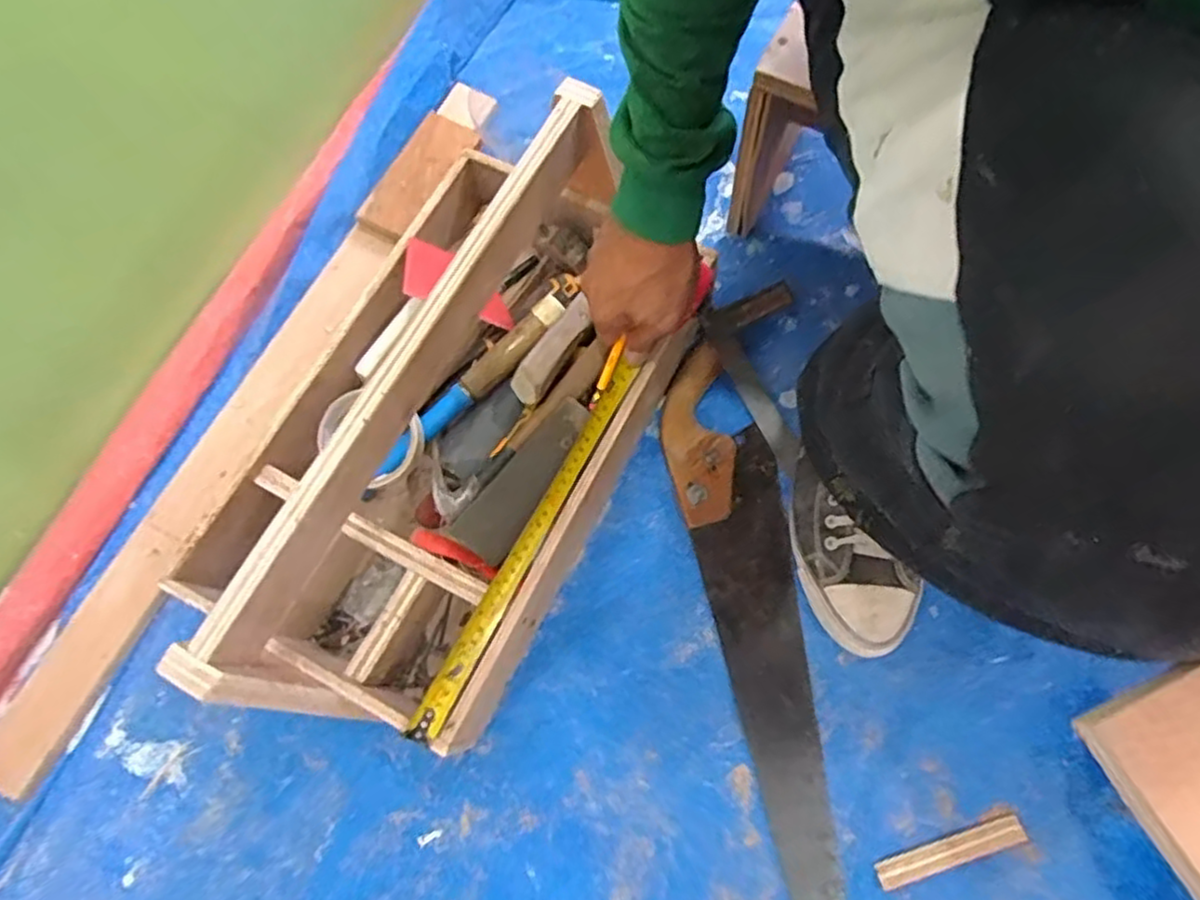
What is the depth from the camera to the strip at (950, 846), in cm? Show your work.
Opposite edges: (876, 876), (1022, 824)
Physical span across the view ≈ 12.3 cm
Apparent span = √((1022 − 876)² + (876 − 824)²) = 155 px
Focal length ≈ 700 px
Distance = focal length × physical span / apparent span = 700 × 12.3 / 155 = 55.5 cm
